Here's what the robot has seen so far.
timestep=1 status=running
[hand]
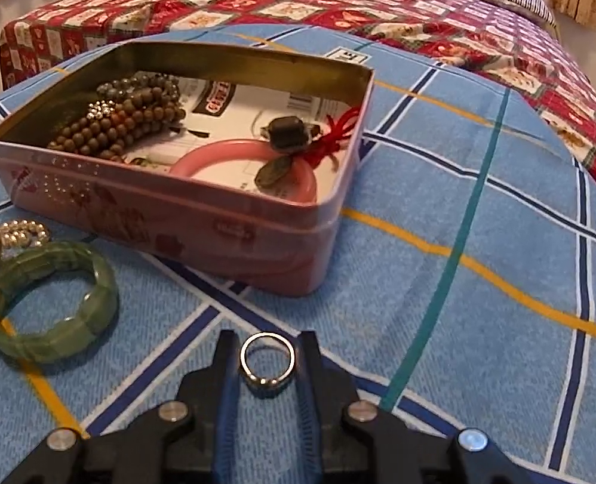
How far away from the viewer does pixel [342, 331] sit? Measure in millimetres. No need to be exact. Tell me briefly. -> Around 139 millimetres.
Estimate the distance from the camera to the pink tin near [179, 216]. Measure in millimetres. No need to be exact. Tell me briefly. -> Around 135 millimetres.
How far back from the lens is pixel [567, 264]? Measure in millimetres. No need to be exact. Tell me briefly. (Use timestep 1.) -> Roughly 164 millimetres from the viewpoint.
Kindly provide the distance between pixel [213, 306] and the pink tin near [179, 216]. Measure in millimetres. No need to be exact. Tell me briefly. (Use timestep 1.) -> About 39 millimetres, straight-line.
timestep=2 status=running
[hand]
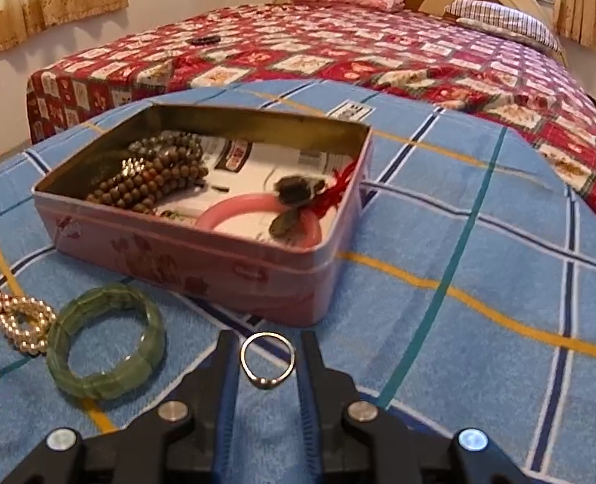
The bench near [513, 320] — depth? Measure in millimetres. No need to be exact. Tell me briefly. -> About 168 millimetres.
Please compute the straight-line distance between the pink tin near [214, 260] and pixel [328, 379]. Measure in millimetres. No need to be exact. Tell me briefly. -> About 93 millimetres apart.
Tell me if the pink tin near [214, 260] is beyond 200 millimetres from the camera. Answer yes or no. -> No.
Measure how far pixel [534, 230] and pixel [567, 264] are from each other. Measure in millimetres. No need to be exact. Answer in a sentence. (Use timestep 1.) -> That's roughly 28 millimetres.
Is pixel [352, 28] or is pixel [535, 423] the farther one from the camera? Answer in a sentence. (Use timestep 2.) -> It's pixel [352, 28].
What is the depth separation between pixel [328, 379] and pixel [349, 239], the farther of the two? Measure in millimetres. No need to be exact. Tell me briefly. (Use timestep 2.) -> by 117 millimetres
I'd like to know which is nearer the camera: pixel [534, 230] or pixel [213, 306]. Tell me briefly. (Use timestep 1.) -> Going with pixel [213, 306].
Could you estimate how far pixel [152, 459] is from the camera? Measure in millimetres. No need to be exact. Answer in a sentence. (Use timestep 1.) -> I'd say 58 millimetres.
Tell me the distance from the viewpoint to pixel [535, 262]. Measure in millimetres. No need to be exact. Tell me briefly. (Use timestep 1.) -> 164 millimetres.
